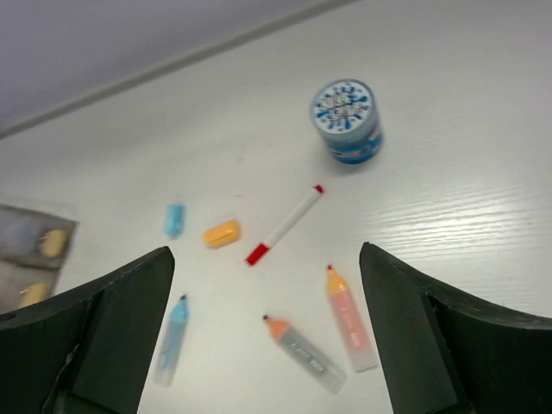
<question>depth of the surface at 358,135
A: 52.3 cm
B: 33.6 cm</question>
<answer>B</answer>
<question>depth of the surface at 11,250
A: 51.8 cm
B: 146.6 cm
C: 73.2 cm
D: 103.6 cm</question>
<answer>A</answer>
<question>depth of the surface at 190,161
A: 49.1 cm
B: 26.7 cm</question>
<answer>A</answer>
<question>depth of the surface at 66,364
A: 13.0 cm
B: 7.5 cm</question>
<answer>B</answer>
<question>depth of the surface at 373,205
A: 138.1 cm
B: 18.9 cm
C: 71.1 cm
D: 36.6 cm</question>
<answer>D</answer>
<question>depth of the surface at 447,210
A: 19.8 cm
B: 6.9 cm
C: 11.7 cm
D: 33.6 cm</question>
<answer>D</answer>
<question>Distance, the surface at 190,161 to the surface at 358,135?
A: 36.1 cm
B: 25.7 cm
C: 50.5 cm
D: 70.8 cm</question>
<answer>B</answer>
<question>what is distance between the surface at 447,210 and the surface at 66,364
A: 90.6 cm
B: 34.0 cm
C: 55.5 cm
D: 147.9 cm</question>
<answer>B</answer>
